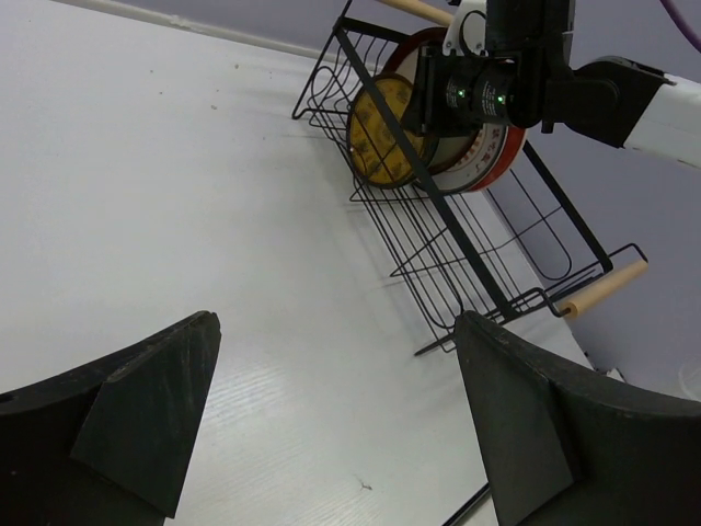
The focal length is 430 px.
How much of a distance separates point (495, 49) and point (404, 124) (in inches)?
7.06

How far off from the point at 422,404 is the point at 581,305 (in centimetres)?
20.4

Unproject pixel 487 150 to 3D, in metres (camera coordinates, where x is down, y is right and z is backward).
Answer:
(-0.172, 0.194, -0.618)

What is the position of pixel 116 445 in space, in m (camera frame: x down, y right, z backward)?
(0.035, -0.048, -0.085)

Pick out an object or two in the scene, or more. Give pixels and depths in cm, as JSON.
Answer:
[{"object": "table", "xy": [334, 322], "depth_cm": 48.2}]

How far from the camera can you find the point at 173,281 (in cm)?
40.2

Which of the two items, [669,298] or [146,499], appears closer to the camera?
[146,499]

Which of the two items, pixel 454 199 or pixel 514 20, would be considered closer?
pixel 514 20

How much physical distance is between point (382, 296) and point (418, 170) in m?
0.164

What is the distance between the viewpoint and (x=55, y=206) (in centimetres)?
37.5

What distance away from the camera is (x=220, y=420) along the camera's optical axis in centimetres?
36.3

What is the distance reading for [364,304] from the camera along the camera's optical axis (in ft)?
1.711

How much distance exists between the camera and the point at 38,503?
0.067 m

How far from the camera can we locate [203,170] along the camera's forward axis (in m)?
0.488

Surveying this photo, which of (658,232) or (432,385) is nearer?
(432,385)

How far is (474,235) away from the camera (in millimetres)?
743

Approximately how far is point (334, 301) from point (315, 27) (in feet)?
1.704

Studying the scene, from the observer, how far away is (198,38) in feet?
1.977
